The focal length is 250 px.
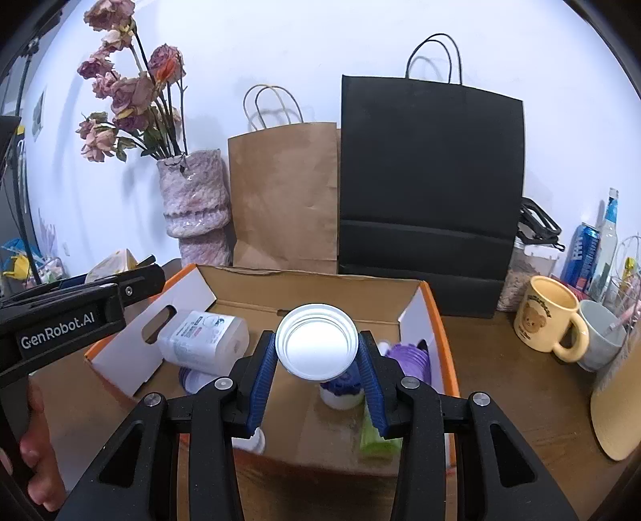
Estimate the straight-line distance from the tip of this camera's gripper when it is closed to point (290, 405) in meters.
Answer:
0.125

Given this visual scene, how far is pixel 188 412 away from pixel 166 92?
0.400 meters

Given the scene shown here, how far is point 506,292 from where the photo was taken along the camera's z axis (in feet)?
0.984

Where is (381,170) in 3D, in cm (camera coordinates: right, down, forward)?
(7.9, -12.5, 27.8)

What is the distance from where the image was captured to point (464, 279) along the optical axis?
300mm

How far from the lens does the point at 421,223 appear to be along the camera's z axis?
291 mm

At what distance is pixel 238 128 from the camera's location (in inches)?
15.57

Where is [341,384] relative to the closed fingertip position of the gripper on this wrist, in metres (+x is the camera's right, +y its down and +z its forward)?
(0.019, 0.057, 0.060)

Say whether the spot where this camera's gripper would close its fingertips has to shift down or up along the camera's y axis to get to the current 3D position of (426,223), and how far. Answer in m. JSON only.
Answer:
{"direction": "up", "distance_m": 0.098}

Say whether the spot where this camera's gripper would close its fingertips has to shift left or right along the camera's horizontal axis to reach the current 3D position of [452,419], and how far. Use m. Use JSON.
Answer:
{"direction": "right", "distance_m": 0.042}

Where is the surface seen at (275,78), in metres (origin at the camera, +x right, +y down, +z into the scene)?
(-0.073, -0.345, 0.335)

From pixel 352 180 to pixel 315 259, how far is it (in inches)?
5.50

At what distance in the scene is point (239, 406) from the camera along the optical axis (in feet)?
0.221

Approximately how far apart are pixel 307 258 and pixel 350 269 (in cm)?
7.9

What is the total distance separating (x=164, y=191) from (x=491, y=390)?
55.1 centimetres

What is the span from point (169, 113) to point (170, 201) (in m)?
0.152

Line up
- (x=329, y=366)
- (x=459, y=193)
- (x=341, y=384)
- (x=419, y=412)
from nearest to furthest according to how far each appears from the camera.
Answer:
(x=419, y=412) → (x=329, y=366) → (x=341, y=384) → (x=459, y=193)

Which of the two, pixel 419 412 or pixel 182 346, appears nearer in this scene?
pixel 419 412

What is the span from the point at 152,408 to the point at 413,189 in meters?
0.314

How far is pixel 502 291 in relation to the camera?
30.3 centimetres

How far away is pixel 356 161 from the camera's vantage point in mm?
281

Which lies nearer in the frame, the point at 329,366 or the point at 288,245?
the point at 329,366

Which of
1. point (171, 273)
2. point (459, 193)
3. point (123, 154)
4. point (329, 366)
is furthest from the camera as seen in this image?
point (171, 273)

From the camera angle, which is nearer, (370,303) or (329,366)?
(329,366)

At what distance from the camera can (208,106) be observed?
383mm

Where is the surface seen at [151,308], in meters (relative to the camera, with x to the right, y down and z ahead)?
(-0.203, 0.045, 0.252)

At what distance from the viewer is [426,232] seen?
292 mm
